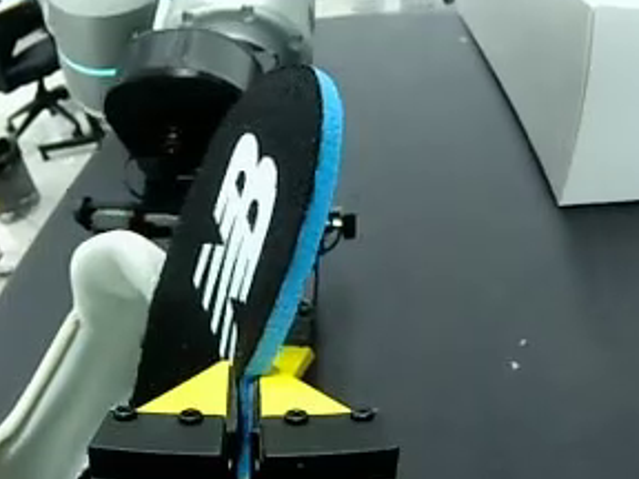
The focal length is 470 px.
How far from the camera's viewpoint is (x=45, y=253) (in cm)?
32.3

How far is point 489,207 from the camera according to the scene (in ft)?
0.999

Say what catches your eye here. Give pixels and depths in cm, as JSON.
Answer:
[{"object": "large white logo", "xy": [245, 240], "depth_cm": 12.0}]

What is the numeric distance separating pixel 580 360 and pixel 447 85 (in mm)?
296

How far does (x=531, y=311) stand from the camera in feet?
0.802

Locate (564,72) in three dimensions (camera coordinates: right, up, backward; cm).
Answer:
(15.8, 9.9, -25.3)

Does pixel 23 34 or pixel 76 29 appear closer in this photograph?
pixel 76 29

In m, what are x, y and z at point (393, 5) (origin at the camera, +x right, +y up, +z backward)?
(0.264, 0.751, -1.387)

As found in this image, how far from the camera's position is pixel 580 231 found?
0.278 m

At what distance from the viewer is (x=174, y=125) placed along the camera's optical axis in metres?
0.184

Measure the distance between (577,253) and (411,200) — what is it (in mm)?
120

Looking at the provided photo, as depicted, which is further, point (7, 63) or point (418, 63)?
point (7, 63)

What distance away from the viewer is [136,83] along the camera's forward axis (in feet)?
0.541

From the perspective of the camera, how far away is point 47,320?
275 millimetres

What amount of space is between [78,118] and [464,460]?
7.601 ft

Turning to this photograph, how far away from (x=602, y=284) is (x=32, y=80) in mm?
2309

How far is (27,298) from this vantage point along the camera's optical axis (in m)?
0.291

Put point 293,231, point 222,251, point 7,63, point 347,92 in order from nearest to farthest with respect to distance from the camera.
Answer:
point 293,231 → point 222,251 → point 347,92 → point 7,63
